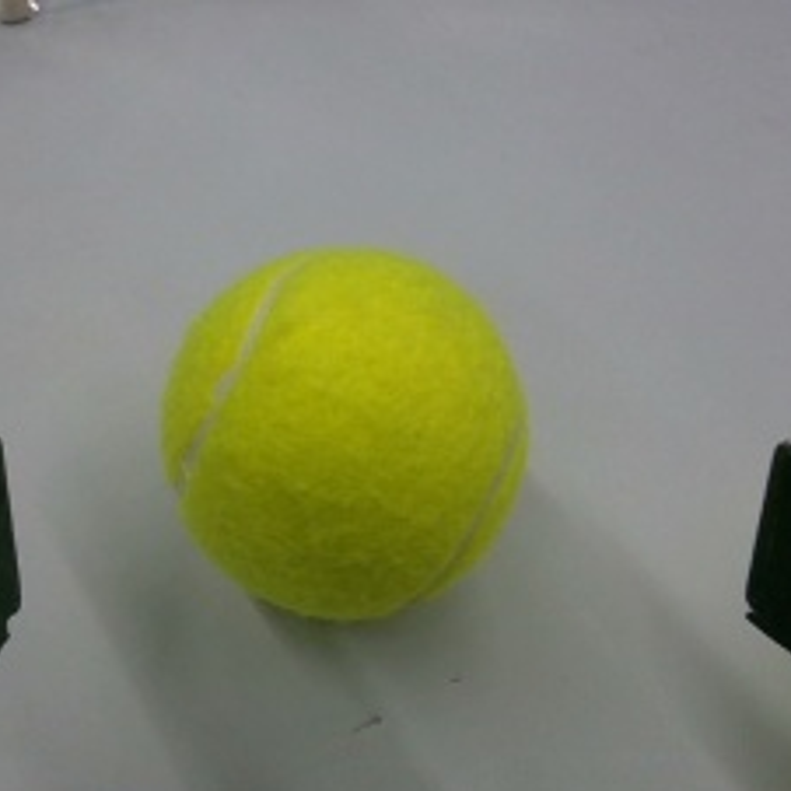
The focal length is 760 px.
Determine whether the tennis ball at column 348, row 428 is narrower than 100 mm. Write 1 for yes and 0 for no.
1
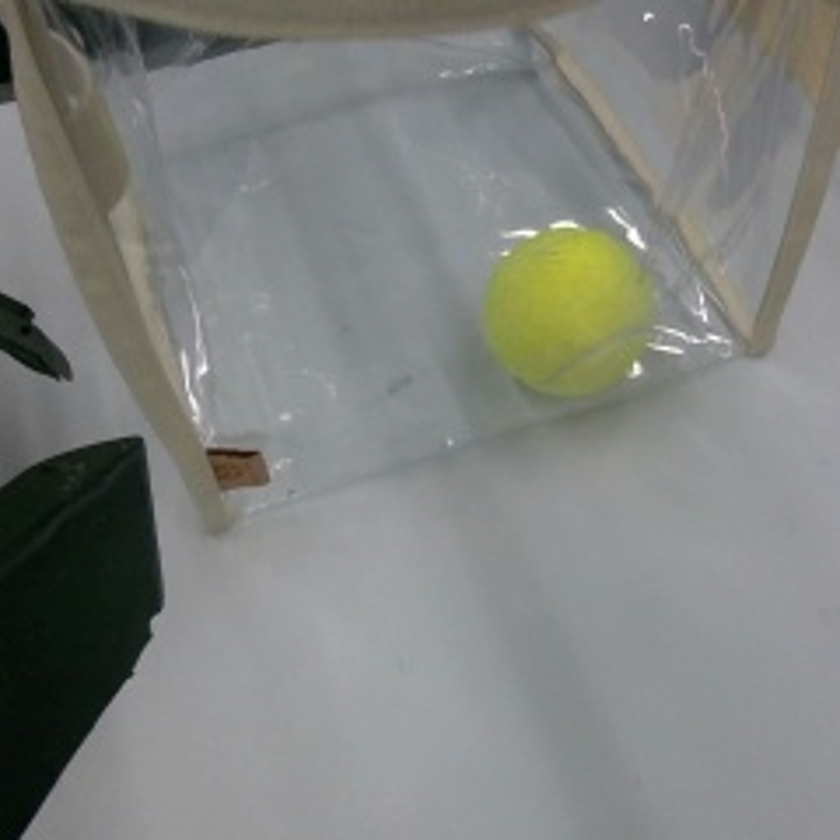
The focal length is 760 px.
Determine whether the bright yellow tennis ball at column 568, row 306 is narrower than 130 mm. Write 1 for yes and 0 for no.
1
